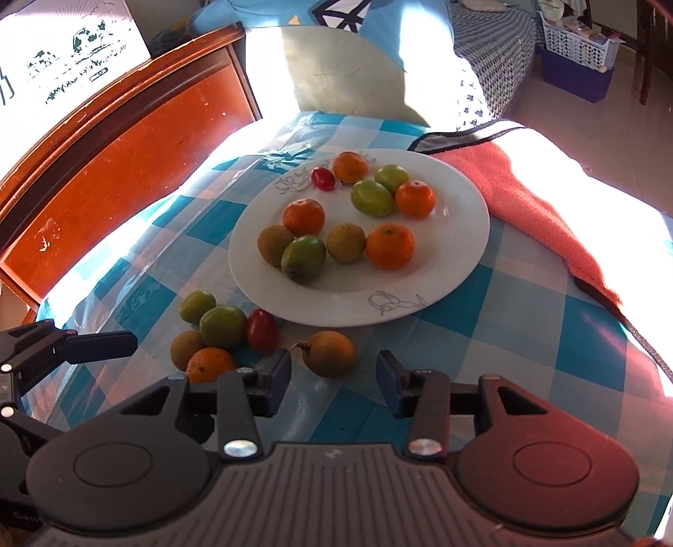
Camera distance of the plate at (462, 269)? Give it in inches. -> 7.1 inches
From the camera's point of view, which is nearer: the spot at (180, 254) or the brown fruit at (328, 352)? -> the brown fruit at (328, 352)
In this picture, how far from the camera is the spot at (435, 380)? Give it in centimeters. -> 8.7 centimeters
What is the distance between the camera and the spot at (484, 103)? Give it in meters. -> 0.366 meters
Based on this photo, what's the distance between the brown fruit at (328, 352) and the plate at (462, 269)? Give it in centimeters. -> 9.6 centimeters
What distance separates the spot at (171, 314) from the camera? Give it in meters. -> 0.236 meters
